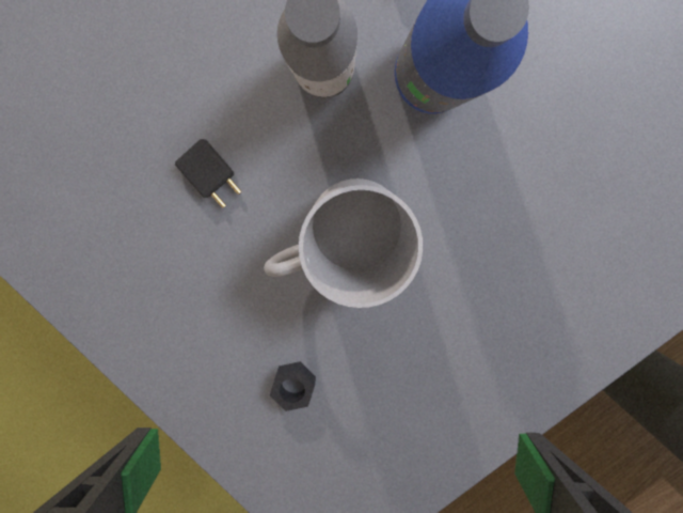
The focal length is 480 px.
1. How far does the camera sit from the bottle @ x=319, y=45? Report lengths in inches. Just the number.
10.8
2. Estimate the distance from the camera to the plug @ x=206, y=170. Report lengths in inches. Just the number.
16.7
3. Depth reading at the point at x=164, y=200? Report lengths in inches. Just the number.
17.4
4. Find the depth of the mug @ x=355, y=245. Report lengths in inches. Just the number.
17.6
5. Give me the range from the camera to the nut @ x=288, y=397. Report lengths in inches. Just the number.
18.5
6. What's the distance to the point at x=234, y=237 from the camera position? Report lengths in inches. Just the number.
17.7
